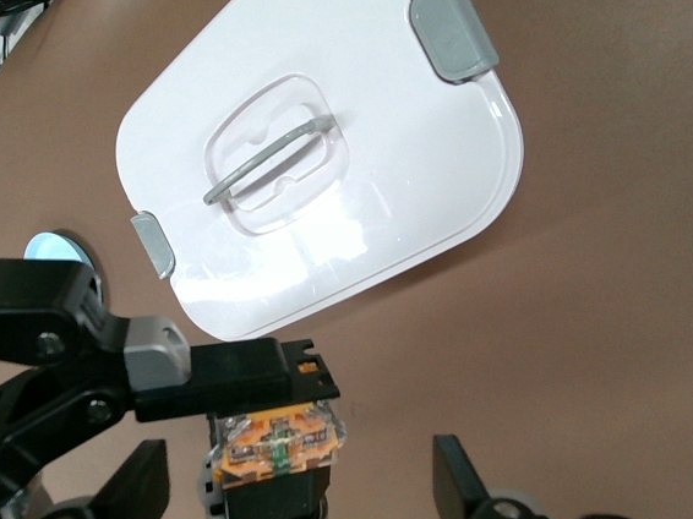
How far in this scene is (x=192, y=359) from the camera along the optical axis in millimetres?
155

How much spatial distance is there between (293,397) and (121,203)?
0.613 m

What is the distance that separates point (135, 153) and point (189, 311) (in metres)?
0.153

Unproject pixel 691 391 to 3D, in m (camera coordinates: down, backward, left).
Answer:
(0.113, -0.410, -0.297)

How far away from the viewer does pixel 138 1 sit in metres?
0.585

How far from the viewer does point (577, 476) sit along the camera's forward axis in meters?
0.467

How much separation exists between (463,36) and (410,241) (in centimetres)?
13.1

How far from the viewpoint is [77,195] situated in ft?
2.336

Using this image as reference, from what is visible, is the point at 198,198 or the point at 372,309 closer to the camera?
the point at 198,198

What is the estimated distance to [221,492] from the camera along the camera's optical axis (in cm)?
16.2

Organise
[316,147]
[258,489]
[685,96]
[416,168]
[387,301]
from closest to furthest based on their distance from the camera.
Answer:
[258,489] → [416,168] → [316,147] → [685,96] → [387,301]

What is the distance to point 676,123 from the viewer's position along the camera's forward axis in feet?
1.242

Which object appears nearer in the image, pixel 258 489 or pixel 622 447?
pixel 258 489

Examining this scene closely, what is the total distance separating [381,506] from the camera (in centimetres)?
58.1

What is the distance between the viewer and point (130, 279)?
2.284 feet

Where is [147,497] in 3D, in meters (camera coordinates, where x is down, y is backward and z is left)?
(0.067, -0.129, 0.056)

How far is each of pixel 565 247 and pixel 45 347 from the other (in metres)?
0.414
